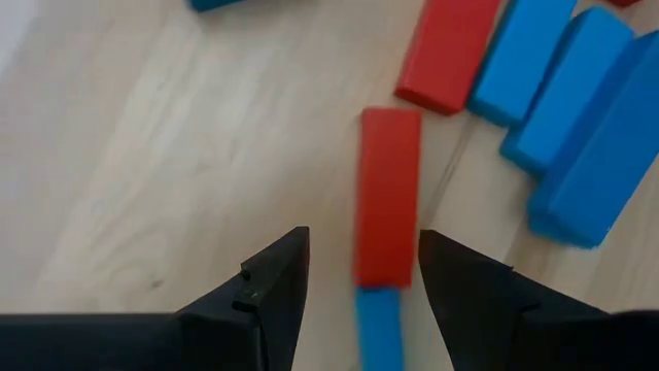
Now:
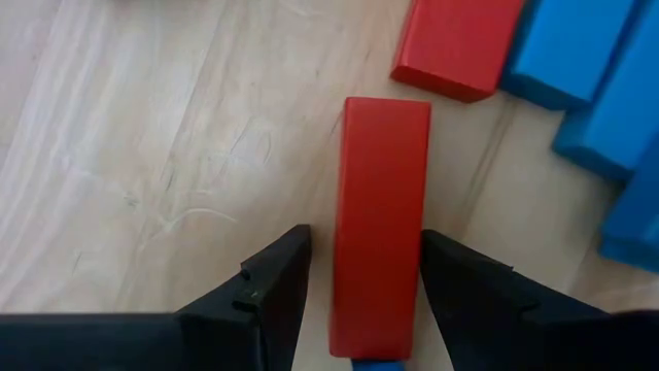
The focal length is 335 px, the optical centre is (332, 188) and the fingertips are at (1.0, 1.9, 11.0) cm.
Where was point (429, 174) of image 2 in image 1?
[420, 169]
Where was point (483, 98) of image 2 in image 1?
[455, 112]
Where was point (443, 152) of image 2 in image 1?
[426, 150]
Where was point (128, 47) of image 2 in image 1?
[210, 58]
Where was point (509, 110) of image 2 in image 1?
[472, 124]
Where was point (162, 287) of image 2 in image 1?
[213, 244]
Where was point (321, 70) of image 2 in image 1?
[344, 87]
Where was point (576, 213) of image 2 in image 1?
[511, 200]
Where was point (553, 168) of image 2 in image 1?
[498, 167]
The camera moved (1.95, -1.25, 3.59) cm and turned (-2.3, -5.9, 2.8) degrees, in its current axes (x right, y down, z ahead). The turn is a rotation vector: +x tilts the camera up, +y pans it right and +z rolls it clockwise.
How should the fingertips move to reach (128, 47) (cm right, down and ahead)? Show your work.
In image 1: (210, 58)
Lens distortion: small
With the camera's turn undone = (210, 58) rotated by (2.3, 5.9, -2.8) degrees = (240, 52)
Disparity in x = 240 - 128 = 112 px
Pixels from centre = 240 - 332 = -92 px
Depth = (focal length * move right - pixels from centre * move ahead) / disparity = (335 * 1.95 - (-92) * 3.59) / 112 = (653.25 - (-330.28)) / 112 = 983.53 / 112 = 8.8 cm
Right of the camera = (x - centre x) * depth / focal length = (128 - 332) * 8.8 / 335 = -5.4 cm
Down from the camera = (y - centre y) * depth / focal length = (47 - 188) * 8.8 / 335 = -3.7 cm
From the fingertips = (right, down, depth) - fingertips = (-5.4, -3.7, 8.8) - (1.0, 1.9, 11.0) = (-6.4, -5.6, -2.2) cm
Between the fingers? no
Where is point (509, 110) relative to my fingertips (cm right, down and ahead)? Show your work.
In image 1: (472, 124)
Lens distortion: small, but there's too little parallax to triangulate reliably
Depth ≈ 10.0 cm
Right of the camera = (x - centre x) * depth / focal length = (509 - 332) * 10.0 / 335 = 5.3 cm
Down from the camera = (y - centre y) * depth / focal length = (110 - 188) * 10.0 / 335 = -2.3 cm
From the fingertips = (right, down, depth) - fingertips = (5.3, -2.3, 10.0) - (1.0, 1.9, 11.0) = (4.3, -4.2, -1.0) cm
Between the fingers? no
